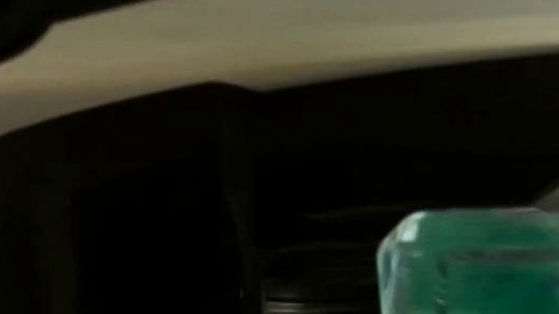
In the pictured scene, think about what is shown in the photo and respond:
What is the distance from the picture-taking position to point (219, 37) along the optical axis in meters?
0.222

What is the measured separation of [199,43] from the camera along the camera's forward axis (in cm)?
22.7

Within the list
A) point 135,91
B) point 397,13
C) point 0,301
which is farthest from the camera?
point 0,301

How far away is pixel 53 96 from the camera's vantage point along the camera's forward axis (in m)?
0.263

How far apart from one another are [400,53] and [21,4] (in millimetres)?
130

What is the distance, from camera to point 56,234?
0.915 feet

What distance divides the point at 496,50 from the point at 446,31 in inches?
0.82

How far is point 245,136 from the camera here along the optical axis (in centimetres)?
25.8

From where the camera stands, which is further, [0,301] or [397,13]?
[0,301]

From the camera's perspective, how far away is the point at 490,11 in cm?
20.3

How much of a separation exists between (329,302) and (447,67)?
0.456ft

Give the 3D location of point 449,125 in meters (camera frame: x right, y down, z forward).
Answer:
(0.051, -0.010, 0.233)

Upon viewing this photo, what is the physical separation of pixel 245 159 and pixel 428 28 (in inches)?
2.99

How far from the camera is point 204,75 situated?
0.248m

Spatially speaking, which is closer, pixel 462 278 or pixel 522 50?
pixel 462 278

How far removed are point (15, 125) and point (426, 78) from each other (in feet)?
0.467

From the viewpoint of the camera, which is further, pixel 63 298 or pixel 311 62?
pixel 63 298

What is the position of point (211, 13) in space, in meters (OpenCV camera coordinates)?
(-0.016, -0.036, 0.209)

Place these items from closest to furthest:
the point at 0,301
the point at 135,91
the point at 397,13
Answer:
the point at 397,13
the point at 135,91
the point at 0,301

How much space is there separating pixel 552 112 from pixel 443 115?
0.032 m

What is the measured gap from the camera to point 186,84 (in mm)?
255

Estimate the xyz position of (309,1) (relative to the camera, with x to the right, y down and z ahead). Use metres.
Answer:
(0.008, -0.038, 0.201)

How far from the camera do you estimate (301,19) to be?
21.1cm
